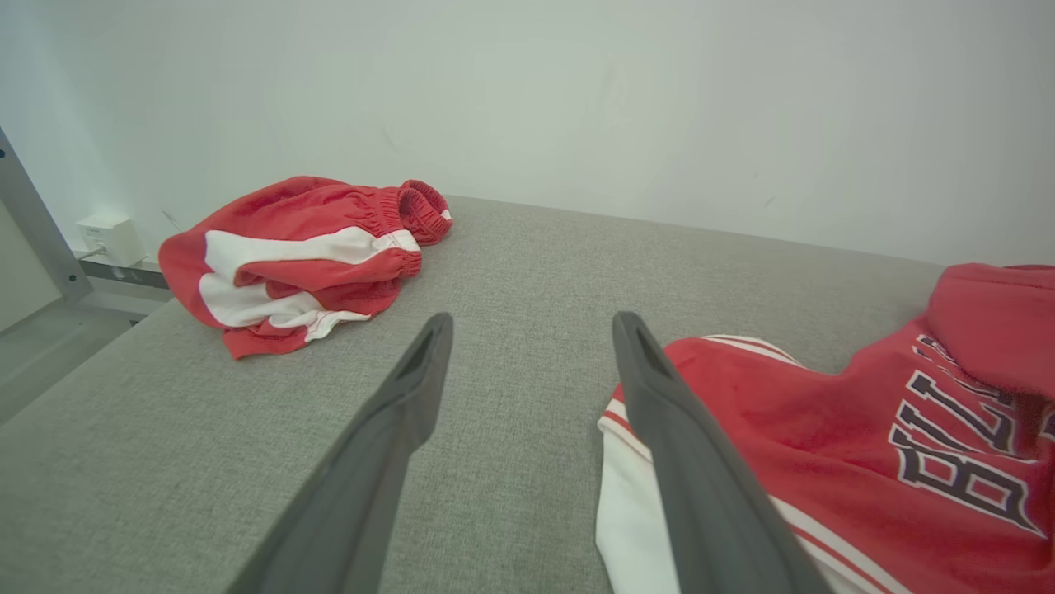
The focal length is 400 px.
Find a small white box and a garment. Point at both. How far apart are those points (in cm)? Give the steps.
Small white box: at (108, 232), depth ≈ 68.9 cm
Garment: at (294, 262), depth ≈ 22.7 cm
Offset across the image ≈ 65.2 cm
Depth offset = 68.9 - 22.7 = 46.2 cm
Total distance = sqrt(offset across the image^2 + depth offset^2) = sqrt(65.2^2 + 46.2^2) = 79.9 cm
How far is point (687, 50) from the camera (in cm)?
49.9
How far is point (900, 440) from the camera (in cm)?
19.0
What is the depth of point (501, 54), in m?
0.526
